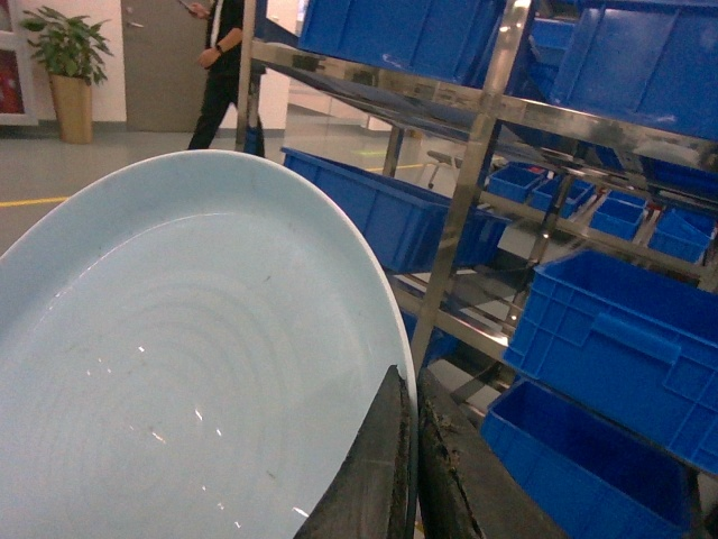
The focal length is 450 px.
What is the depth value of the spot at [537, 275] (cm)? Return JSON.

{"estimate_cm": 70.5}

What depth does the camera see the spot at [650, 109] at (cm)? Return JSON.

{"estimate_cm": 69.5}

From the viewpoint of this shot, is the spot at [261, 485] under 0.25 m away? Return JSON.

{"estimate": true}

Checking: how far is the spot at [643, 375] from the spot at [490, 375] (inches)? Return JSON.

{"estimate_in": 42.5}

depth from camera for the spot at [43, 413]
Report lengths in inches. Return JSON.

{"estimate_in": 5.6}

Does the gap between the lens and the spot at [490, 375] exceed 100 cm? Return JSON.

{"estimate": true}

